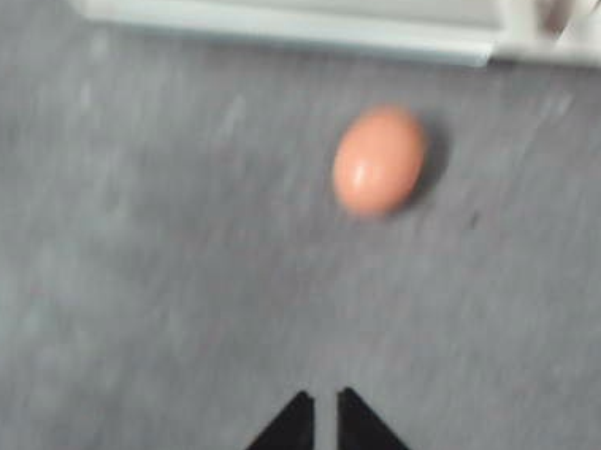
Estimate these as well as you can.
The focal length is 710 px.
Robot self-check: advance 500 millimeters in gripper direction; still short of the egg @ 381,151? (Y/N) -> N
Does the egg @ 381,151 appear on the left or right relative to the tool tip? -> right
